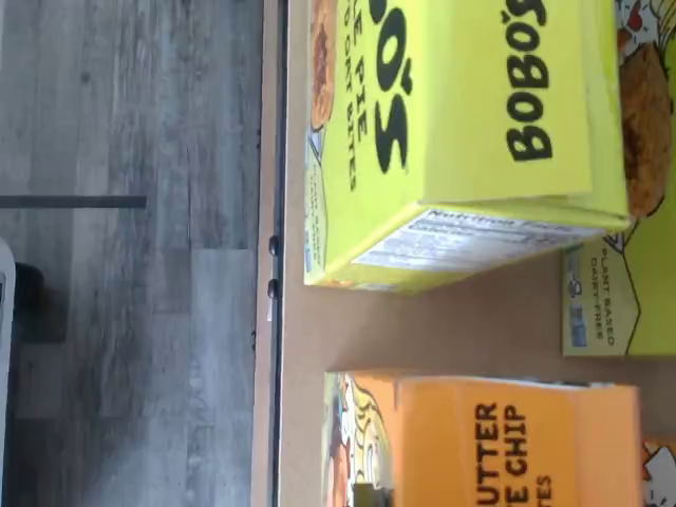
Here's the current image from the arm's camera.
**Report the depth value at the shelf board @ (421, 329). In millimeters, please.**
277 millimeters.

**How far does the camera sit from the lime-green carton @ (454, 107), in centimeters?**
12.9 centimeters.

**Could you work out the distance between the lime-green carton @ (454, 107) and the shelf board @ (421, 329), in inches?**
6.3 inches.

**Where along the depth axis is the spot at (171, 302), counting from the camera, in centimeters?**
96.3 centimeters.

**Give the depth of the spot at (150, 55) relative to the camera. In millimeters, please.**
1025 millimeters.

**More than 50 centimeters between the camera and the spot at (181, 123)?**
Yes.

